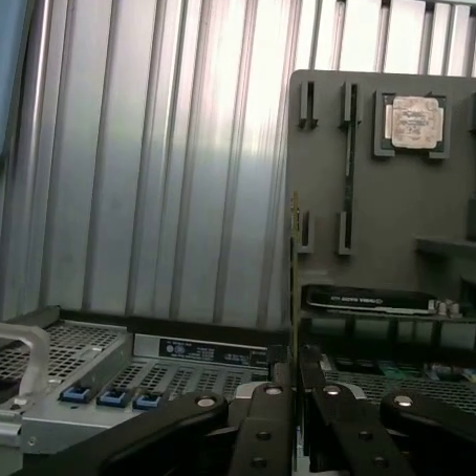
The range from the camera to the square silver processor at [413, 120] is 34.4cm.
Width-wise, the square silver processor at [413, 120] comes in at 4.9cm.
